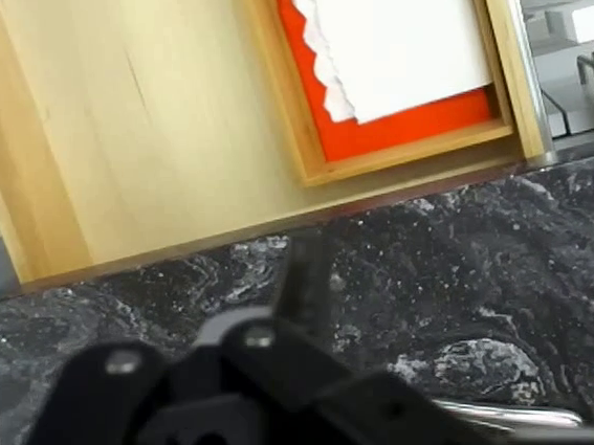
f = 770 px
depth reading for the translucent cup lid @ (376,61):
not in view
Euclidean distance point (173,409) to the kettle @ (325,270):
kettle not visible
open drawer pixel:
(129,51)
